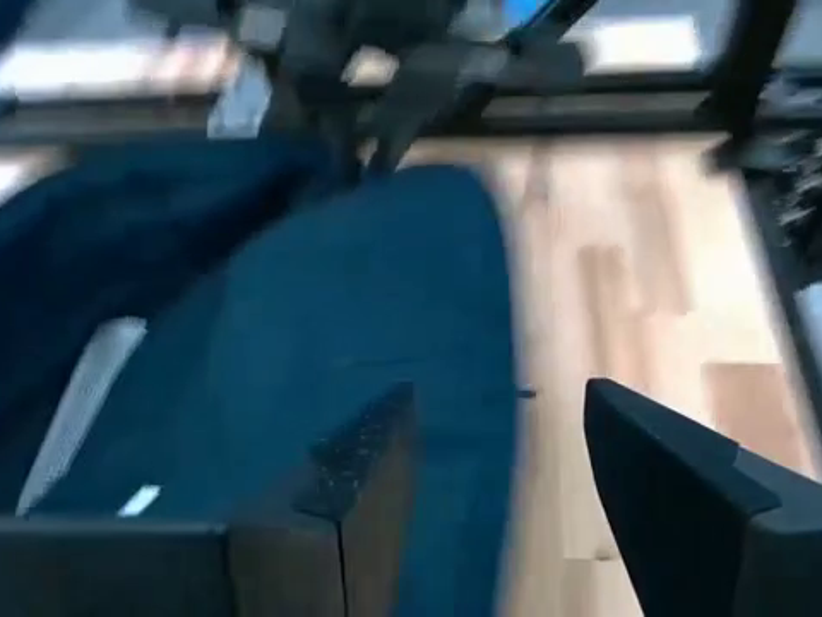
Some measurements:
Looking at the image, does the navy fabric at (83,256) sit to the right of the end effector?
No.

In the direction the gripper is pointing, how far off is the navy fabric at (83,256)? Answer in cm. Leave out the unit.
20

